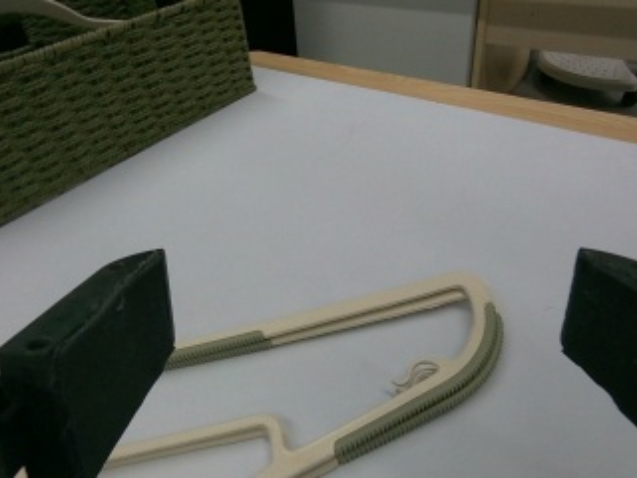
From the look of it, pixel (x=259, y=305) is 28.0 cm from the camera.
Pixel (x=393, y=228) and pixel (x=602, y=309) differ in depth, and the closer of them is pixel (x=602, y=309).
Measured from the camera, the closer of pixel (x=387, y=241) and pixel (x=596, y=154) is pixel (x=387, y=241).
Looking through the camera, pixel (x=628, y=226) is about 29.4 cm away.
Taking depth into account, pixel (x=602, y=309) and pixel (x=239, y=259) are 25.9 cm apart.
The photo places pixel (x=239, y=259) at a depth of 31.7 cm.
